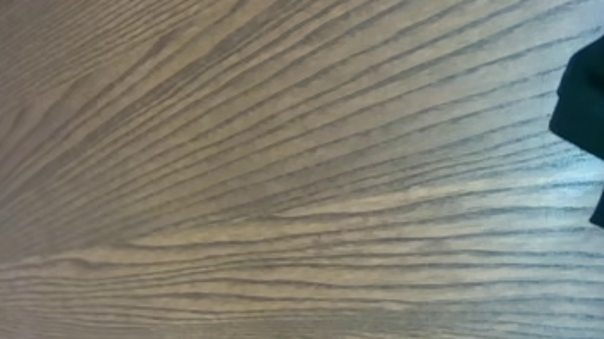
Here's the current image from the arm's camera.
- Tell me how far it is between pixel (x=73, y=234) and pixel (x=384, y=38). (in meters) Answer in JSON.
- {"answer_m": 0.296}
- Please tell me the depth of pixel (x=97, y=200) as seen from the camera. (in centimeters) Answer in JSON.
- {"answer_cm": 41.4}
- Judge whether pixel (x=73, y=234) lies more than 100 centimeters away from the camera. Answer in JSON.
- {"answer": false}
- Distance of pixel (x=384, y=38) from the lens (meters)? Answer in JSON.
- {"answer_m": 0.256}
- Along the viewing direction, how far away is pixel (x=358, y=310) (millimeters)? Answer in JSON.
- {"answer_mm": 275}
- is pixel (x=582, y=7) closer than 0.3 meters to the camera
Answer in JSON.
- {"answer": true}
